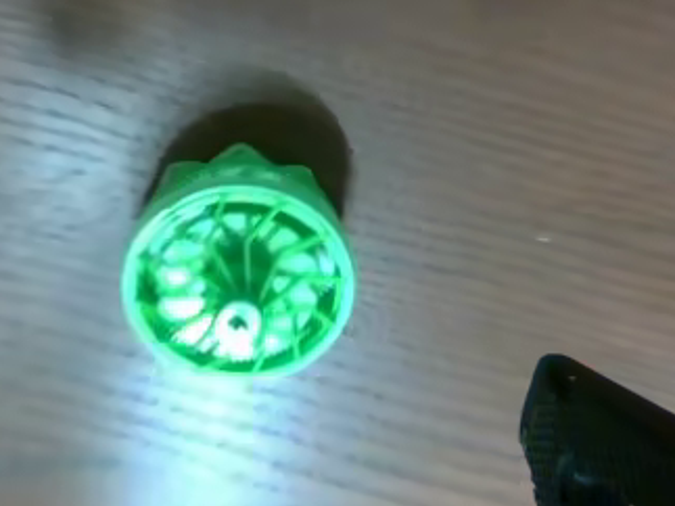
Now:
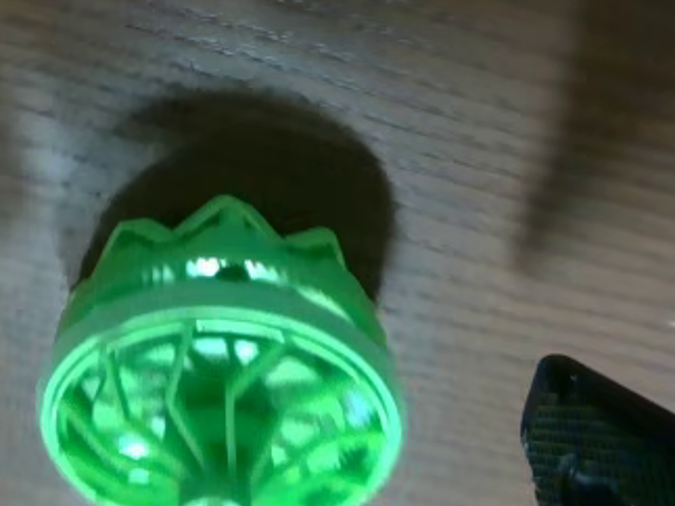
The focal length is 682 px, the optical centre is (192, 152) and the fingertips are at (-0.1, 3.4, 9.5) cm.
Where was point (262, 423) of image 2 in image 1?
[266, 269]
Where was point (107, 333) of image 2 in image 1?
[167, 211]
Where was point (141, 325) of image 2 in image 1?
[189, 201]
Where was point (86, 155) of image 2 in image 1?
[151, 119]
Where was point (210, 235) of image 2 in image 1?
[231, 159]
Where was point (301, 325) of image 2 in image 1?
[288, 197]
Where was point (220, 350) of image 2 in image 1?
[241, 224]
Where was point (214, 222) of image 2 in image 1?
[233, 156]
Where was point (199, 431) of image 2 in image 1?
[225, 267]
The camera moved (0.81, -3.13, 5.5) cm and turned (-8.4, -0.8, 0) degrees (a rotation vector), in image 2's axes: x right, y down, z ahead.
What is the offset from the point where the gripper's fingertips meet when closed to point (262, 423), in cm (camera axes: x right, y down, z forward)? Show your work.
Same point in image 1: (266, 269)
Lens distortion: small
Corrected for the turn = (266, 269) rotated by (8.4, 0.8, 0) degrees = (275, 168)
Disparity in y = 168 − 423 = -255 px
Pixels from centre = 168 − 152 = 16 px
Depth = (focal length × move down − pixels from centre × move ahead) ÷ disparity = (682 × (-3.13) − 16 × 5.5) ÷ (-255) = (-2134.66 − 88) ÷ (-255) = -2222.66 ÷ (-255) = 8.7 cm
Right of the camera = (x − centre x) × depth ÷ focal length = (262 − 192) × 8.7 ÷ 682 = 0.9 cm
Down from the camera = (y − centre y) × depth ÷ focal length = (423 − 152) × 8.7 ÷ 682 = 3.5 cm
Offset = (right, down, depth) − fingertips = (0.9, 3.5, 8.7) − (-0.1, 3.4, 9.5) = (1.0, 0.1, -0.8) cm
Between the fingers? yes
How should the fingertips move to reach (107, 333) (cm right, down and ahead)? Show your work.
Same point in image 1: (167, 211)
Lens distortion: small
Corrected for the turn = (167, 211) rotated by (8.4, 0.8, 0) degrees = (177, 111)
Disparity in y = 111 − 333 = -222 px
Pixels from centre = 111 − 152 = -41 px
Depth = (focal length × move down − pixels from centre × move ahead) ÷ disparity = (682 × (-3.13) − (-41) × 5.5) ÷ (-222) = (-2134.66 − (-225.5)) ÷ (-222) = -1909.16 ÷ (-222) = 8.6 cm
Right of the camera = (x − centre x) × depth ÷ focal length = (107 − 192) × 8.6 ÷ 682 = -1.1 cm
Down from the camera = (y − centre y) × depth ÷ focal length = (333 − 152) × 8.6 ÷ 682 = 2.3 cm
Offset = (right, down, depth) − fingertips = (-1.1, 2.3, 8.6) − (-0.1, 3.4, 9.5) = (-1.0, -1.1, -0.9) cm
Between the fingers? maybe
